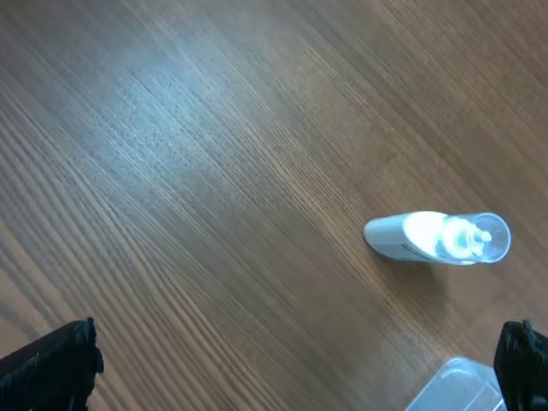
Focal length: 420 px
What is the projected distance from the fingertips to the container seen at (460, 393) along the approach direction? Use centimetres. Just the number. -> 18.5
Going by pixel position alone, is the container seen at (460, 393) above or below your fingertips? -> below
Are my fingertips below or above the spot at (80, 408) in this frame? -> above
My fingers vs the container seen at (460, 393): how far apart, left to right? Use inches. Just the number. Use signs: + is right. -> 5.7
